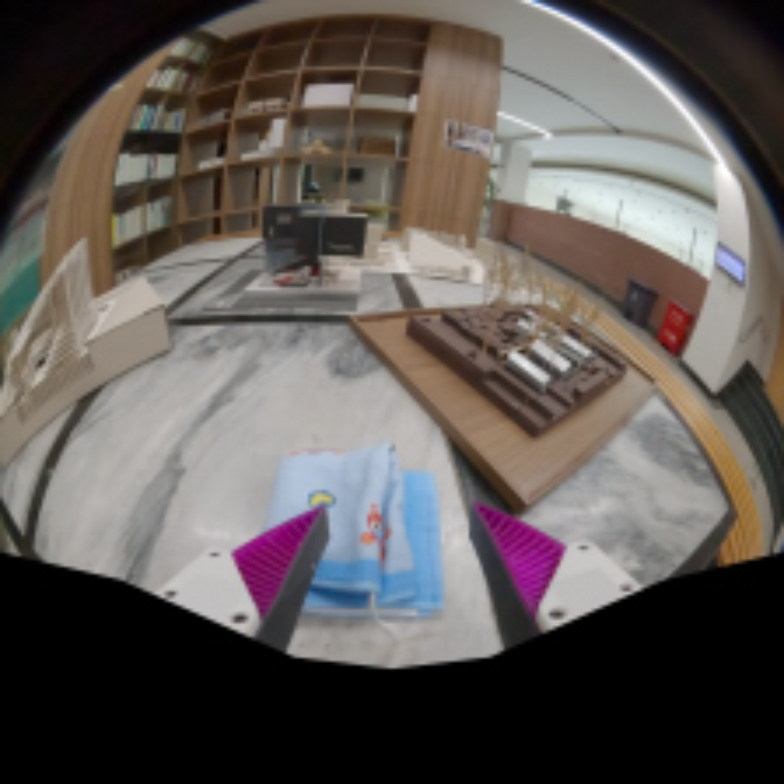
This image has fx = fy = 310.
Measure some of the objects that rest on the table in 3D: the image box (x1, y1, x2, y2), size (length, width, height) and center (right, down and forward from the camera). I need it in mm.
1. blue folded towel: [266, 444, 416, 606], [124, 107, 61], [-42, 102, 216] mm

